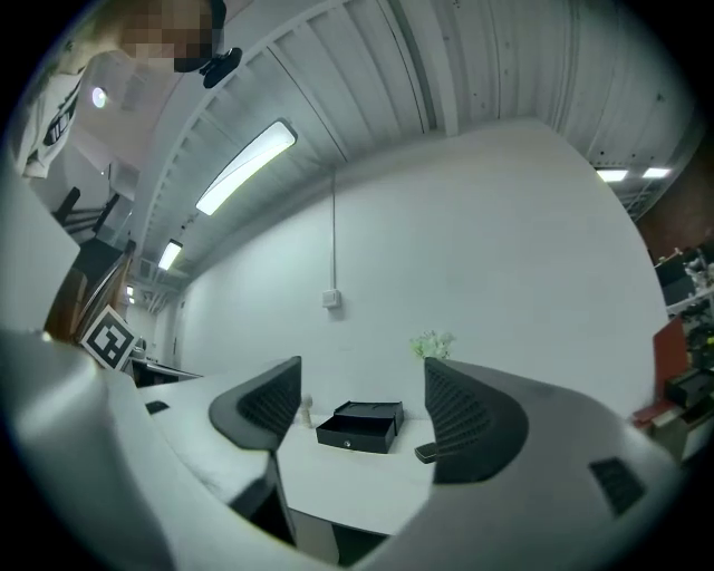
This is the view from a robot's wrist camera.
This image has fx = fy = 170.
deeper object, the box at (360, 424) vs the surface at (302, 165) - The surface at (302, 165)
more distant of the surface at (463, 168) / the surface at (333, 172) - The surface at (333, 172)
the surface at (440, 348) depth value - 43.0 cm
the surface at (302, 350) distance from lens - 93.0 cm
